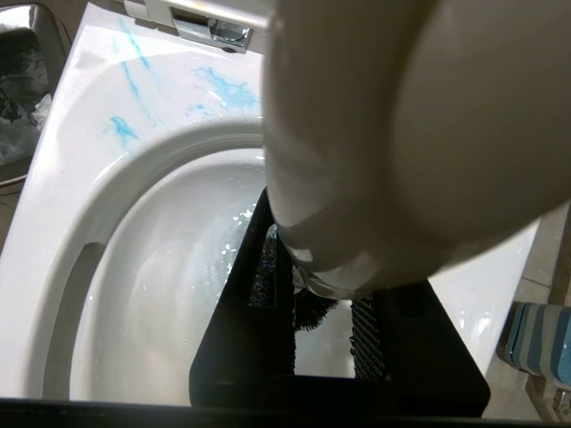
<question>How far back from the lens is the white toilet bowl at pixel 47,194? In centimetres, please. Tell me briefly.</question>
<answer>The white toilet bowl at pixel 47,194 sits about 30.7 cm away.</answer>
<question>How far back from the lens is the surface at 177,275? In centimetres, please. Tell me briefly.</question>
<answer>The surface at 177,275 sits about 42.5 cm away.</answer>
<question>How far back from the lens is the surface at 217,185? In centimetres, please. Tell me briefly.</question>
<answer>The surface at 217,185 sits about 40.3 cm away.</answer>
